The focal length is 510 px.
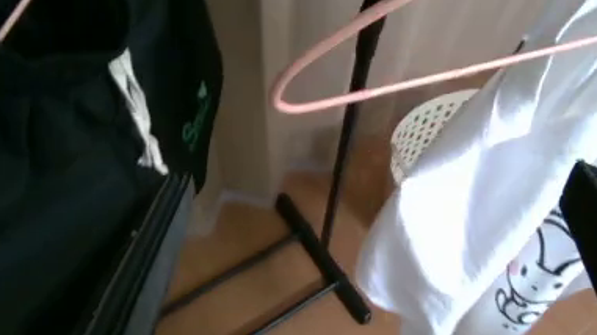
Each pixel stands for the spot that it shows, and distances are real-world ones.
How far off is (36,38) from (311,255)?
1023 millimetres

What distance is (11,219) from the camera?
13.48 inches

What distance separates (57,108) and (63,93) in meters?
0.012

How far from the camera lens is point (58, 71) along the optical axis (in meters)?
0.321

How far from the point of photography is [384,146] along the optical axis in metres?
1.538

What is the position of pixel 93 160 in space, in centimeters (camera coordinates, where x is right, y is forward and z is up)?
(-15.9, 41.1, 0.5)

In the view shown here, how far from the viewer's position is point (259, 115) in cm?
110.1

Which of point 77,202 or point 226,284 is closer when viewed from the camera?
point 77,202

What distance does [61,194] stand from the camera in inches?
15.19

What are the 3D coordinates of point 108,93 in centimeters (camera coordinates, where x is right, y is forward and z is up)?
(-14.1, 39.8, 5.5)

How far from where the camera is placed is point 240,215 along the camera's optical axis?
139.9 centimetres

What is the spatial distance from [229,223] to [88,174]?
98.3 centimetres

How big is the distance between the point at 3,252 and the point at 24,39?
0.150m

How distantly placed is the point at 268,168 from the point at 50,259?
0.872 metres

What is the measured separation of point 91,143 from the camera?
1.318 ft

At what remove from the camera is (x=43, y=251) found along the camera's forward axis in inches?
15.23

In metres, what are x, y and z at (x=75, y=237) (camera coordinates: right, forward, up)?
(-0.178, 0.420, -0.057)

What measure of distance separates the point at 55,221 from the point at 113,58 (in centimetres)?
13.1

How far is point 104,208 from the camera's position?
0.446m
